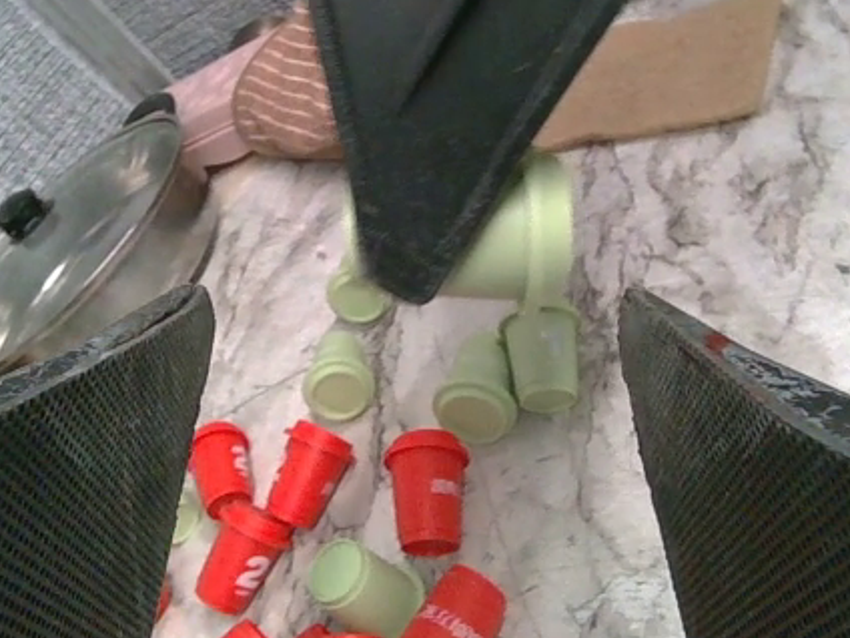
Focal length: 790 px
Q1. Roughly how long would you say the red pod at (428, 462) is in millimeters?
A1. 48 mm

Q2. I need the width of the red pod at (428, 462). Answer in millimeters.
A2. 28 mm

